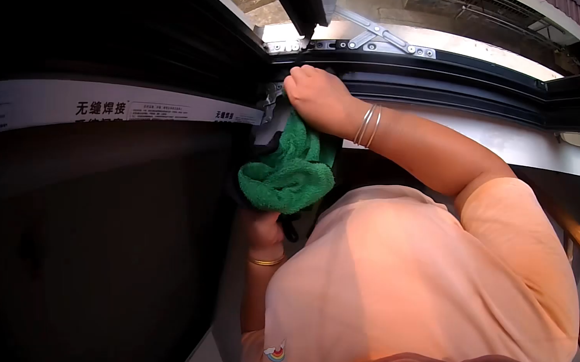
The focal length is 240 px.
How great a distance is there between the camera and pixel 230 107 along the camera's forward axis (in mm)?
302

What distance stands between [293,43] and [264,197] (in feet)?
0.965

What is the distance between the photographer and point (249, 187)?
0.819ft

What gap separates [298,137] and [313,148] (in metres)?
0.029

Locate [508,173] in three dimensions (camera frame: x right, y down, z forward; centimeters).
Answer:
(27.4, -1.1, 20.5)

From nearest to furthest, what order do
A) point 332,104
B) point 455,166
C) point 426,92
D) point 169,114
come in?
1. point 169,114
2. point 455,166
3. point 332,104
4. point 426,92

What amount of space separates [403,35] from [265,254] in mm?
482

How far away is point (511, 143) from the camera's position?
0.341 metres

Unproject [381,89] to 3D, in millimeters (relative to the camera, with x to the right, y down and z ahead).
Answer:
(161, -167, 382)

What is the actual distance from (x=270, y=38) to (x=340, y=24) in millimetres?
150

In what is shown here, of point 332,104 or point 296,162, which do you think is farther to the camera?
point 332,104

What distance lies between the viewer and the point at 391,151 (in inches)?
11.51

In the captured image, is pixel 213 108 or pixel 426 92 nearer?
pixel 213 108

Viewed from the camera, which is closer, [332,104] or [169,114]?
[169,114]

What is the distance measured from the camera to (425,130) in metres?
0.261

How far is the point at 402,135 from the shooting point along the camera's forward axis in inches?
10.79

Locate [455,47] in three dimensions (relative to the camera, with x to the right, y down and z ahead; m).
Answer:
(0.335, -0.284, 0.346)

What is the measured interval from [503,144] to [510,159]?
1.53 inches

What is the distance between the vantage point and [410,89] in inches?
14.67

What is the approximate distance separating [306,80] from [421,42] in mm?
270

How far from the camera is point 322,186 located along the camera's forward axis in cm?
27.8

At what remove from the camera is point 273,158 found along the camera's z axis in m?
0.295

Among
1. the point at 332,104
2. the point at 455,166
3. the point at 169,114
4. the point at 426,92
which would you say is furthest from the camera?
the point at 426,92
